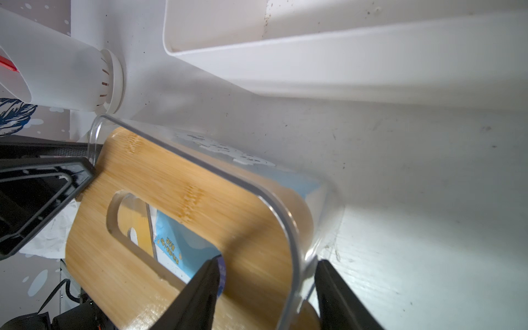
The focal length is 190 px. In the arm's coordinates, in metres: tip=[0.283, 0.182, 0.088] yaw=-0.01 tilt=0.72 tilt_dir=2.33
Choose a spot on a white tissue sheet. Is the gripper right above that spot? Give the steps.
White tissue sheet: at (46, 245)
Spot straight below the gripper: (266, 268)
Offset right in the picture ≈ -0.348 m
Offset up in the picture ≈ -0.054 m, after correcting for the viewing angle (in raw pixels, the point is above the landing spot)
Picture right, in the arm's axes = (cos(yaw), sin(yaw)) = (cos(-0.01), sin(-0.01)) = (1.000, -0.010)
Picture up, in the arm's axes = (-sin(yaw), cos(yaw)) = (0.010, 1.000)
Move = offset right × picture right + offset up × picture up = -0.348 × (1.000, -0.010) + (-0.054) × (0.010, 1.000) = (-0.349, -0.051) m
Goal = tip + move = (0.283, 0.182) + (-0.349, -0.051) = (-0.066, 0.131) m
Length of the move = √((-0.349)² + (-0.051)²) = 0.353 m
Lined up (within 0.02 m)? 0.353 ≥ 0.02, so no
